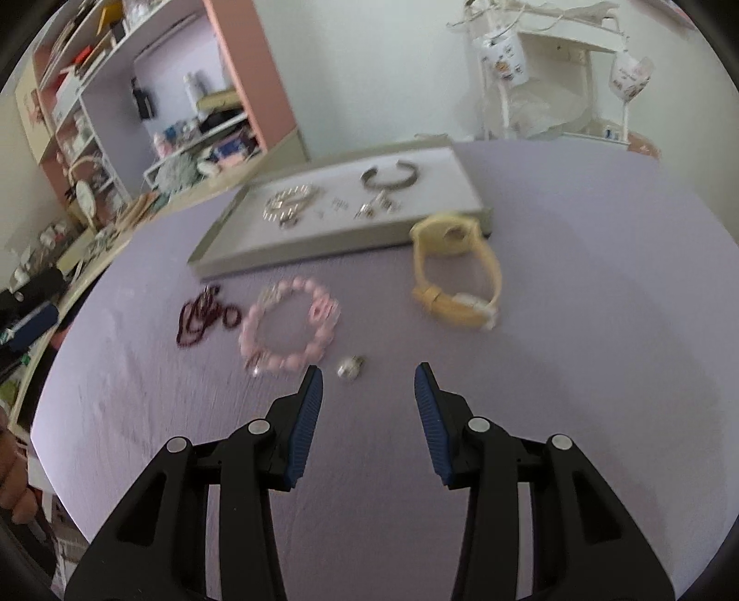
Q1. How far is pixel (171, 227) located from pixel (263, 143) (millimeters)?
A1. Roughly 320 millimeters.

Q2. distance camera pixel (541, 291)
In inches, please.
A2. It's about 7 inches away.

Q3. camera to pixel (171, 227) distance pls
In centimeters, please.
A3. 43 centimeters or so.

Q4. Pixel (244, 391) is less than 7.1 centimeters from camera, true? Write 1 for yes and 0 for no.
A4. 0

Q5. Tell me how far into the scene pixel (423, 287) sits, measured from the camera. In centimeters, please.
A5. Its depth is about 17 centimeters.

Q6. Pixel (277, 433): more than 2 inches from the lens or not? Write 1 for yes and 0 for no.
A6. 1

